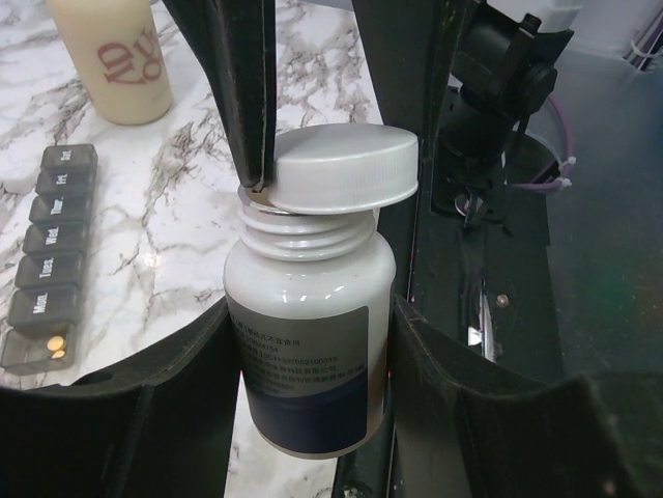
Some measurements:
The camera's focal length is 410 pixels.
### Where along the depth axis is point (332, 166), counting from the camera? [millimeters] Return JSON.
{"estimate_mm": 84}

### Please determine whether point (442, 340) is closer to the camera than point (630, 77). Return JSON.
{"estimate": true}

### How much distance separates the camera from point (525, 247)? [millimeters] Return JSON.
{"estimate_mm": 370}

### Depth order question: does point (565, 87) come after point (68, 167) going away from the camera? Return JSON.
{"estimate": true}

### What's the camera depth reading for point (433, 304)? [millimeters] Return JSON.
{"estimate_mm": 333}

